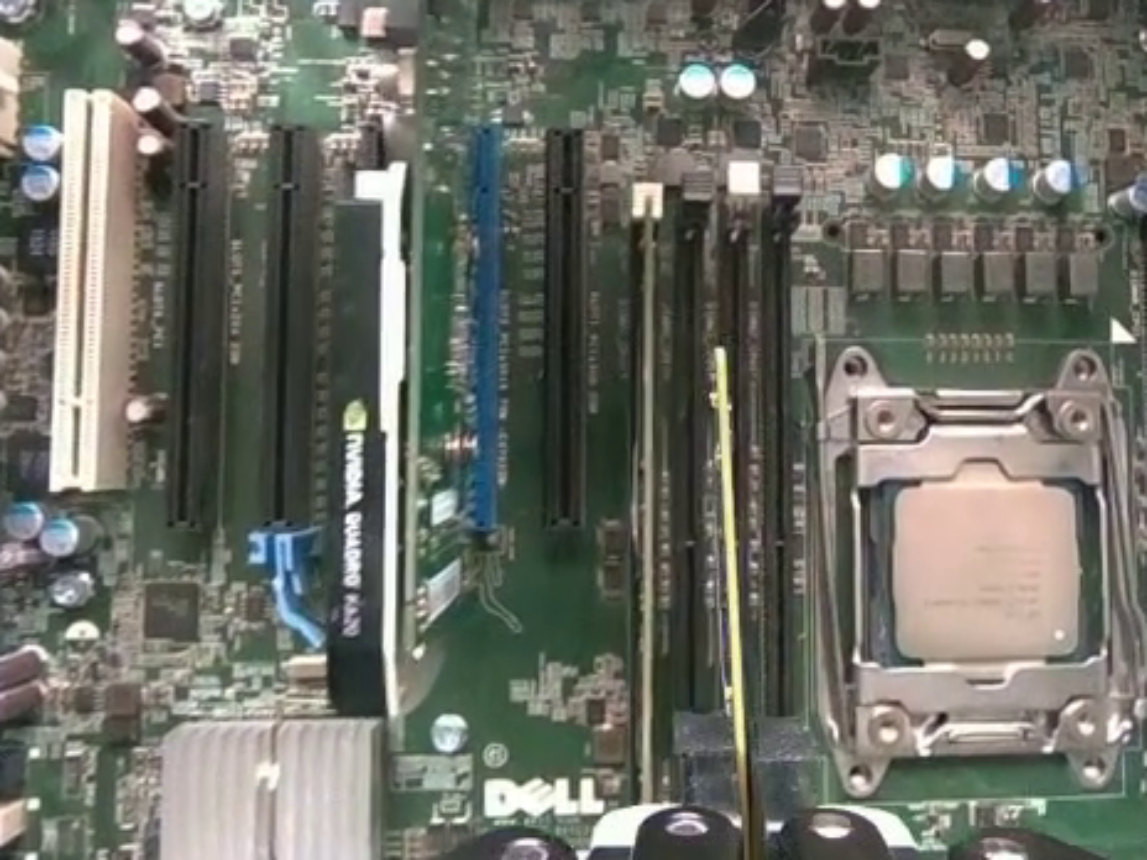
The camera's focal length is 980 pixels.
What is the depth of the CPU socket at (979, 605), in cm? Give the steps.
Actual size ≈ 8.3 cm
Edge pixels: (970, 391), (986, 754)
Size in the image = √((986 − 970)² + (754 − 391)²) = 363 px
Depth = focal length × actual size ÷ size in the image = 980 × 8.3 ÷ 363 = 22.4 cm
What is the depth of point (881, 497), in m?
0.23
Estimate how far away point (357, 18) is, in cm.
22.7
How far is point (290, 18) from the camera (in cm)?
22.7
